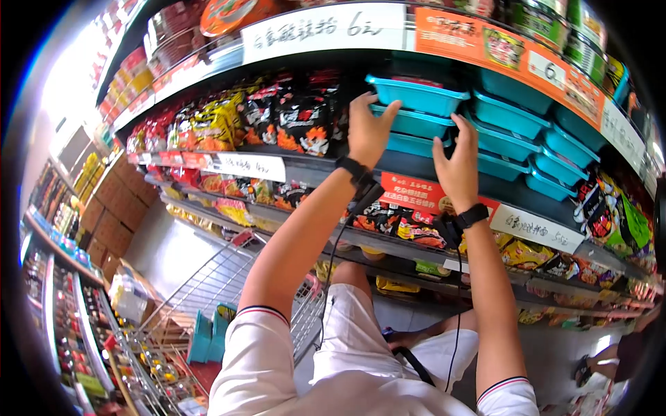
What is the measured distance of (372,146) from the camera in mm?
319

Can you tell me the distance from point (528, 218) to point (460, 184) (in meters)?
0.211

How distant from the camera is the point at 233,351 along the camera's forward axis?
18.5 centimetres

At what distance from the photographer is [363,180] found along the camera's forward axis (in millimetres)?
315

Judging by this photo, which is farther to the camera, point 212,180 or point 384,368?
point 212,180

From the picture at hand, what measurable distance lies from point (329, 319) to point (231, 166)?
21.54 inches

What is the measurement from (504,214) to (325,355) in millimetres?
594

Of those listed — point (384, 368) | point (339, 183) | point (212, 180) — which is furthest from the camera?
point (212, 180)

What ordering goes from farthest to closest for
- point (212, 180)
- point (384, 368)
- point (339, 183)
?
point (212, 180) > point (384, 368) > point (339, 183)

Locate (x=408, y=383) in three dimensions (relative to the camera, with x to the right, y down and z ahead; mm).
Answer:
(132, 345, 351)

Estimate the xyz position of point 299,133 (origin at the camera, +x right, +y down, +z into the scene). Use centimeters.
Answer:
(-10.5, -19.9, 43.2)

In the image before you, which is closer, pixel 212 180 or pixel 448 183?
pixel 448 183

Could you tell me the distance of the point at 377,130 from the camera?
0.321 metres

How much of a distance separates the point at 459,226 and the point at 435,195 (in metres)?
0.091

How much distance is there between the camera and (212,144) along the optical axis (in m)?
0.508

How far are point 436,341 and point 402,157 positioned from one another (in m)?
0.593

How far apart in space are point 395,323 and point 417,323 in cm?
12.4

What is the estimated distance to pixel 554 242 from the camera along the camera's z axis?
1.053 ft

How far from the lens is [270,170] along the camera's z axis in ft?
1.622

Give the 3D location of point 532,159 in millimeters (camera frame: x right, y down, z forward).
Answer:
(435, -152, 341)

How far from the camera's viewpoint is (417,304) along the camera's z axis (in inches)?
40.54

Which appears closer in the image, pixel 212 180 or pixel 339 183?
pixel 339 183

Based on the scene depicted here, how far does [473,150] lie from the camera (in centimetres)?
29.7
